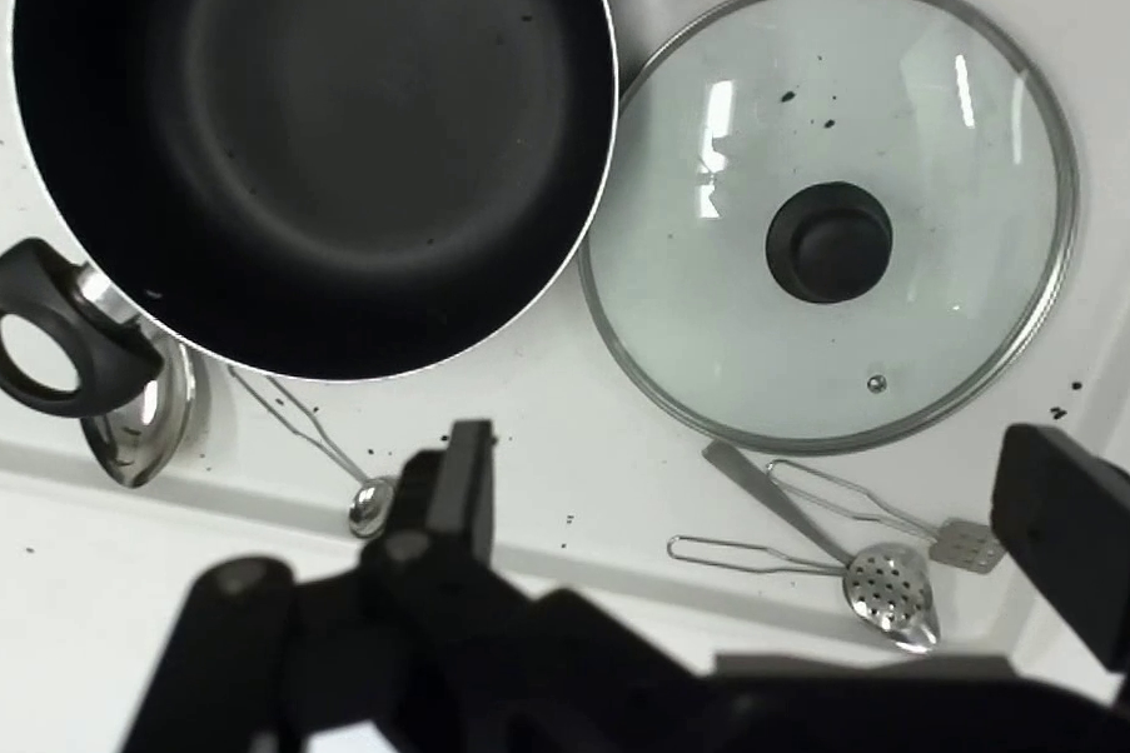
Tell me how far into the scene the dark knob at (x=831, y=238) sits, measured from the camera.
Approximately 441 millimeters.
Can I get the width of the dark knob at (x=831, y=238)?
It measures about 59 millimeters.
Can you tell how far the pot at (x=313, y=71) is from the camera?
Looks like 475 millimeters.
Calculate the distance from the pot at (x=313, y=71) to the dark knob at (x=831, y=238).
About 276 millimeters, straight-line.
